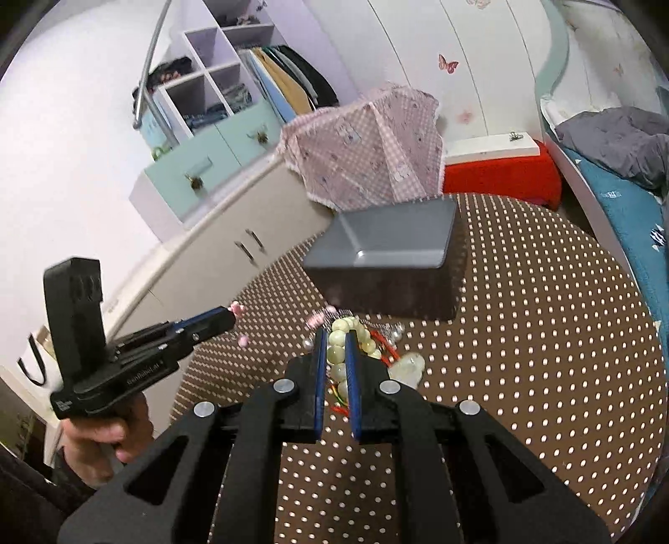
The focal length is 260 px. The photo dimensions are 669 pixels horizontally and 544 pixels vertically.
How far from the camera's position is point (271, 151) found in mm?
1103

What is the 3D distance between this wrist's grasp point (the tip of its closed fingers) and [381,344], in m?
0.103

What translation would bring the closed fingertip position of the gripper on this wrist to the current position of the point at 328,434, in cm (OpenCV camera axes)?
(-0.5, 9.4, 5.0)

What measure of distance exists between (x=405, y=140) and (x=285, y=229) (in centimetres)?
63.6

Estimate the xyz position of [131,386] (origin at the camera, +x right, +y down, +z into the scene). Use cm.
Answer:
(-12.5, 7.0, 11.2)

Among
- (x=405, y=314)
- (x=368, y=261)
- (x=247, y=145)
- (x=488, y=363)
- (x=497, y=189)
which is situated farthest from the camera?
(x=497, y=189)

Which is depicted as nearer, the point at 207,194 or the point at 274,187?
the point at 207,194

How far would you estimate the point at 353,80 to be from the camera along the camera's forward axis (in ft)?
4.237

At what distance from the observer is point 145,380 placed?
123 mm

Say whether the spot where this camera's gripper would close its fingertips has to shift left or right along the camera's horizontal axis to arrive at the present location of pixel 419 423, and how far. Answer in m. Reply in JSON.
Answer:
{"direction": "right", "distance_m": 0.021}

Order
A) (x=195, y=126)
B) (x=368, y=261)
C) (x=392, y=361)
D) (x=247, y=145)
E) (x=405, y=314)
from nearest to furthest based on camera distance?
(x=392, y=361)
(x=405, y=314)
(x=368, y=261)
(x=195, y=126)
(x=247, y=145)

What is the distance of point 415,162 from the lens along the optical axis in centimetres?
100.4

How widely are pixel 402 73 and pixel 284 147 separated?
88.5 cm

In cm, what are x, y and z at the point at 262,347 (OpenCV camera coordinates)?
(-8.5, 8.9, 29.3)

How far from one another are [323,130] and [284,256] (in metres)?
0.759

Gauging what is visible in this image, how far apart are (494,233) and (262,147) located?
1101 mm

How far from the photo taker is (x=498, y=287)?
0.204m

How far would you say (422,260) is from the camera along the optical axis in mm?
271

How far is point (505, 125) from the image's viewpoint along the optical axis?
1.093 meters

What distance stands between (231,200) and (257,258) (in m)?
0.242

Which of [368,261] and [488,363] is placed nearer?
[488,363]

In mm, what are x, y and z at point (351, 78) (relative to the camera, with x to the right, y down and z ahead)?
(110, -1219, 1281)

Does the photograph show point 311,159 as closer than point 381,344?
No

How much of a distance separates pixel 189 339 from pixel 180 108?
1.250 meters

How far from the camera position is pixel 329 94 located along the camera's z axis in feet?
4.165

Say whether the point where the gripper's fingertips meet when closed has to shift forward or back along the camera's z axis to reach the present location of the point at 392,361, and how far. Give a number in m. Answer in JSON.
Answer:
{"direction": "forward", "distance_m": 0.079}

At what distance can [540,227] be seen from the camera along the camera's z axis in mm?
218
